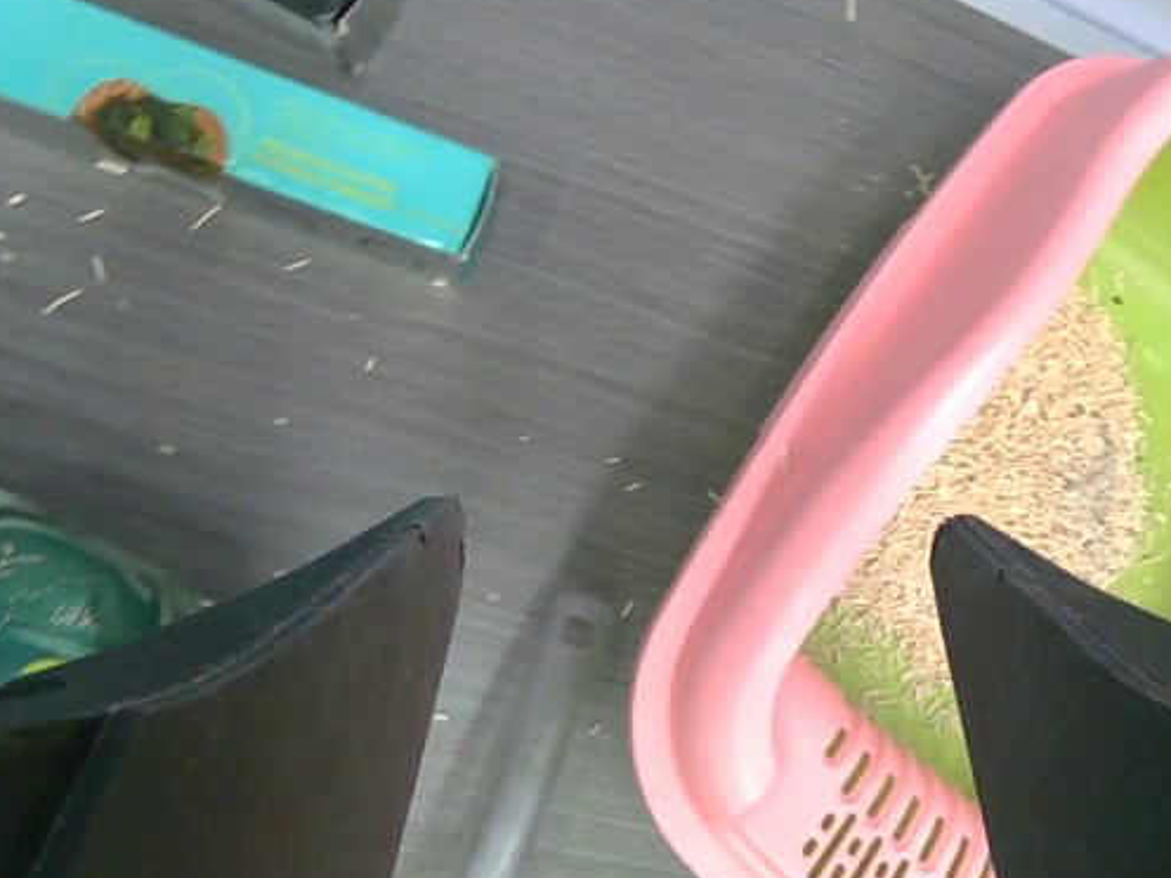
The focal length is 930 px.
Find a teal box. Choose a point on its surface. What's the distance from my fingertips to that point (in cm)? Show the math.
Where the fingertips would meet: pixel (694, 528), depth ~ 14.9 cm
Teal box: pixel (38, 50), depth ~ 29.8 cm
Forward = object depth - fingertip depth = 29.8 - 14.9 = 14.9 cm
Right of the fingertips ~ -21.6 cm
Down from the fingertips ~ -13.7 cm
Straight-line distance = sqrt(forward**2 + right**2 + down**2) = sqrt(14.9**2 + (-21.6)**2 + (-13.7)**2) = 29.6 cm
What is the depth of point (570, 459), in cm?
37.6
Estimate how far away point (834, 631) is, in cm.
38.9
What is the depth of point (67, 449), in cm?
32.9
